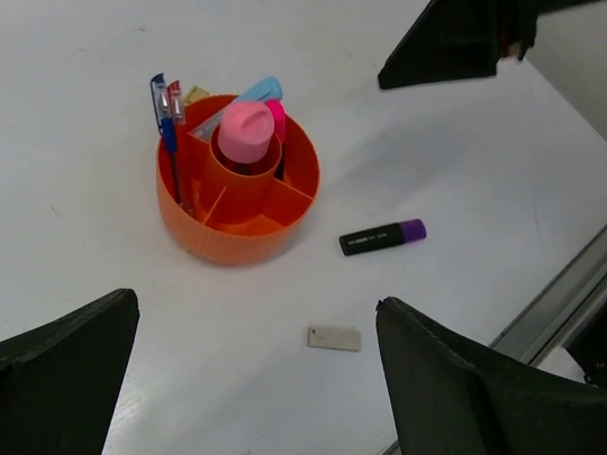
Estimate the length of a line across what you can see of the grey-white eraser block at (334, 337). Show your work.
Actual size ≈ 5.4 cm
Edges: (308, 335), (360, 340)
Size in pixels = √((360 − 308)² + (340 − 335)²) = 52 px
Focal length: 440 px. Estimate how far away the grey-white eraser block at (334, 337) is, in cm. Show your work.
Depth = focal length × actual size ÷ size in pixels = 440 × 5.4 ÷ 52 = 45.7 cm
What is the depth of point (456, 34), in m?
0.292
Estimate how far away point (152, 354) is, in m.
0.407
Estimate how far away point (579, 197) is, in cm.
61.6
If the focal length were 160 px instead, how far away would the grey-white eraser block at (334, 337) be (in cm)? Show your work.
Depth = focal length × actual size ÷ size in pixels = 160 × 5.4 ÷ 52 = 16.6 cm
